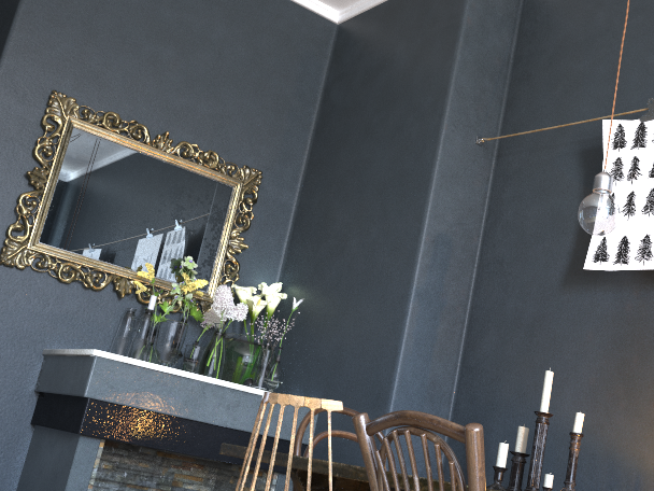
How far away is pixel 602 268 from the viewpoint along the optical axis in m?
3.20

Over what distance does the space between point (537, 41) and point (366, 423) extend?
2.77 metres

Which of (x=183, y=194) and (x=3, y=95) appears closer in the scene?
(x=3, y=95)

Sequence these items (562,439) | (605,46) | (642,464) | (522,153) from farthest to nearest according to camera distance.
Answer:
(522,153) → (605,46) → (562,439) → (642,464)

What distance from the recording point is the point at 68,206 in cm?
415

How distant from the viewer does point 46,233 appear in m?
4.10

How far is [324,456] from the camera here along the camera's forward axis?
12.8 ft

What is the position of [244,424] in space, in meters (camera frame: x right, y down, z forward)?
(-0.32, 0.71, 3.86)

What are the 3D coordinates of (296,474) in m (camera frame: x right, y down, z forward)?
(-0.08, 0.59, 2.51)

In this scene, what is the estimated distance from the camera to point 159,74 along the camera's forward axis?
4.44m

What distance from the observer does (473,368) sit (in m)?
3.76

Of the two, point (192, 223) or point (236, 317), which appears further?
point (192, 223)

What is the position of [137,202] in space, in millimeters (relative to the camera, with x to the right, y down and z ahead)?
(-837, -190, 4313)

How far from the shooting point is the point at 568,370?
3.33m

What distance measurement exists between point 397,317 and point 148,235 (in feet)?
4.10

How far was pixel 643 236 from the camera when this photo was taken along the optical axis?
3.09 m

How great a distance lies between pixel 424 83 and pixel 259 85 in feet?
3.17

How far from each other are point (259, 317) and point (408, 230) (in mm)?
1055

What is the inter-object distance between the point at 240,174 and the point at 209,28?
717 mm

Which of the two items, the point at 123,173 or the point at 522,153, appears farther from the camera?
the point at 123,173

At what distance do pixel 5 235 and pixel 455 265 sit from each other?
1842 mm

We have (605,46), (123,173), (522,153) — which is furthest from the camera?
(123,173)

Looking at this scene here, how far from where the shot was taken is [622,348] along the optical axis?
3.15 m
